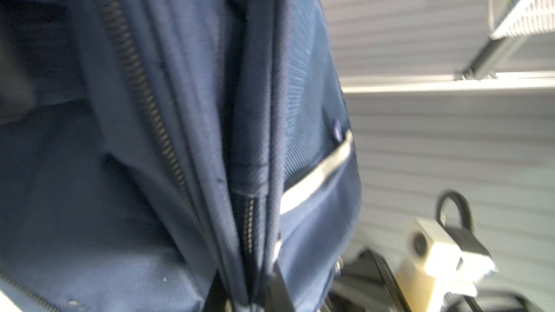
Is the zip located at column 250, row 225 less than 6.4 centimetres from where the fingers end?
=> yes
